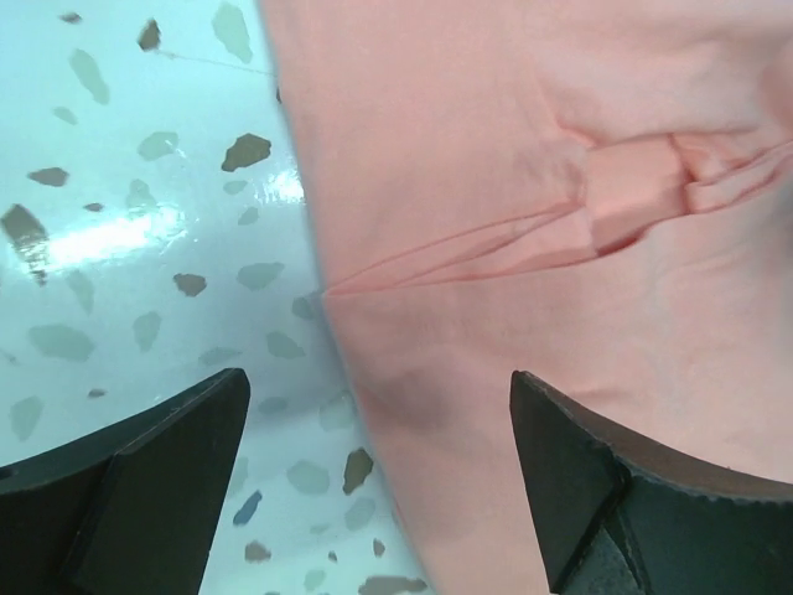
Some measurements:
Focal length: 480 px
The pink cloth at (549, 185) lies to the gripper's right.
Ignoring sideways offset, the pink cloth at (549, 185) is ahead of the fingertips along the gripper's pointing direction by 93 mm.
